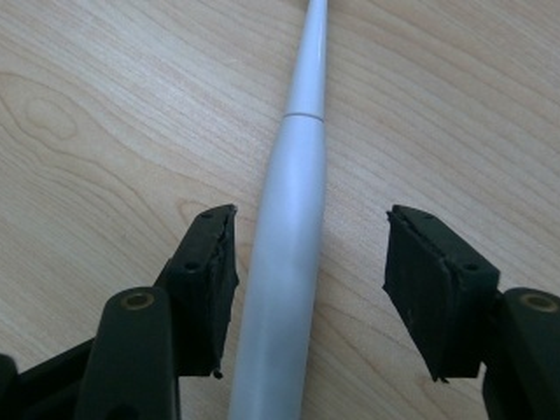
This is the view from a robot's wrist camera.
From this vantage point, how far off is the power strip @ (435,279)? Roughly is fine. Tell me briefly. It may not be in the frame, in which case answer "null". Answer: null
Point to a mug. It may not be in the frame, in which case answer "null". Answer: null
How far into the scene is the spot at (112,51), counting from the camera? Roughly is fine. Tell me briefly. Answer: About 160 mm from the camera.
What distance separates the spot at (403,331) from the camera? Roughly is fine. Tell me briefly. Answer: The camera is 149 mm from the spot at (403,331).
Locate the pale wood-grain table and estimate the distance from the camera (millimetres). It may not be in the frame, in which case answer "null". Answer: (48,123), 157 mm
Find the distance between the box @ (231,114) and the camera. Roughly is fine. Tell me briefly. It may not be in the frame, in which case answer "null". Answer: null
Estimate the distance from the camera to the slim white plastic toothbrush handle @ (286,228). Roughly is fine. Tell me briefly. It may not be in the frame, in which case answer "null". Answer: Close to 132 mm.
